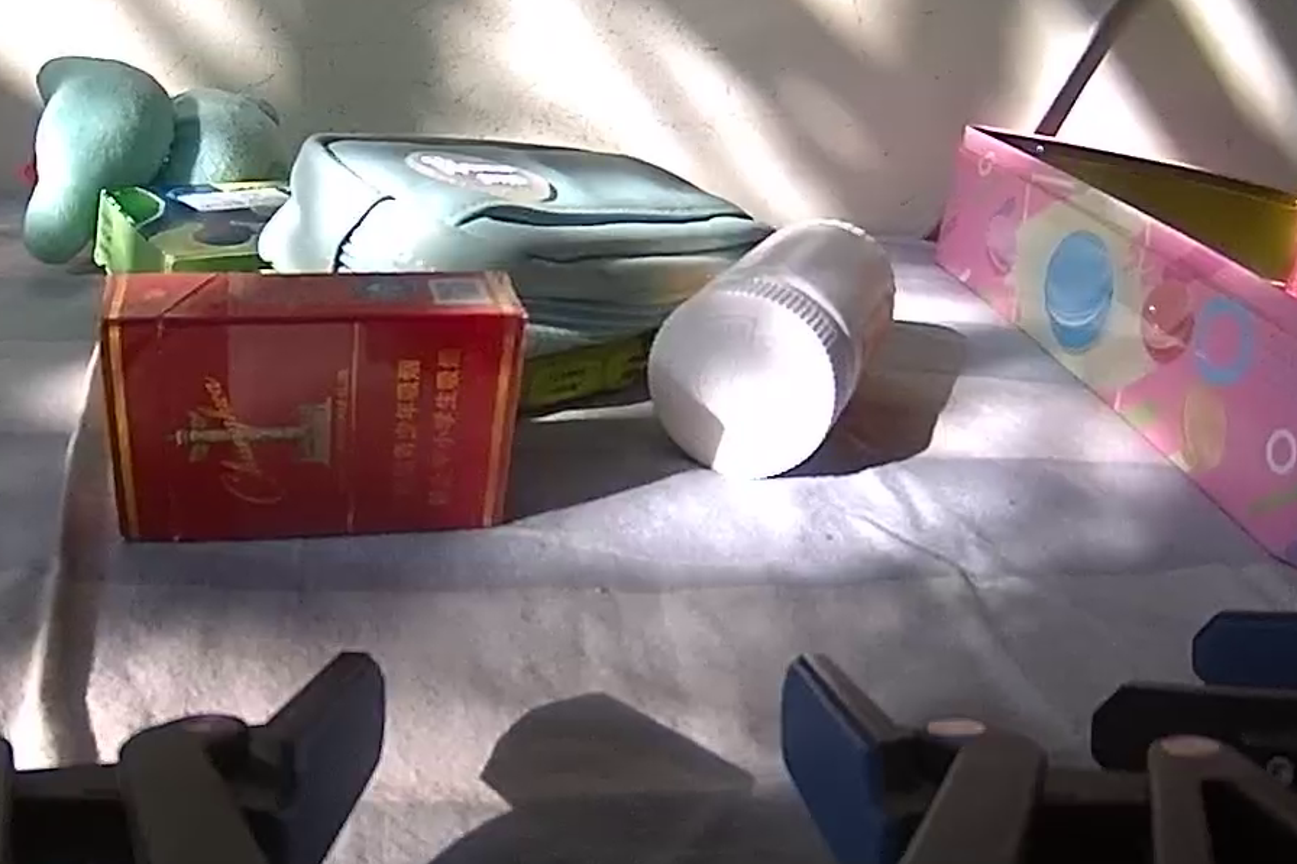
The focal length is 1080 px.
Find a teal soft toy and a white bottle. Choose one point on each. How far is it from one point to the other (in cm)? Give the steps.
Teal soft toy: pixel (107, 155), depth ≈ 35.2 cm
White bottle: pixel (773, 346), depth ≈ 26.7 cm
Difference in the image plane ≈ 23.0 cm
Depth difference = 35.2 - 26.7 = 8.5 cm
Distance = √(difference in the image plane² + depth difference²) = √(23.0² + 8.5²) = 24.5 cm
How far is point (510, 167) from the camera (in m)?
0.335
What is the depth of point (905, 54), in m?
0.508
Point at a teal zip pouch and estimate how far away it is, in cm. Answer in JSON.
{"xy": [505, 206], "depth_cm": 27.6}
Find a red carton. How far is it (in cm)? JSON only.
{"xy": [313, 404], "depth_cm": 22.1}
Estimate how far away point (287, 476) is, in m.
0.227
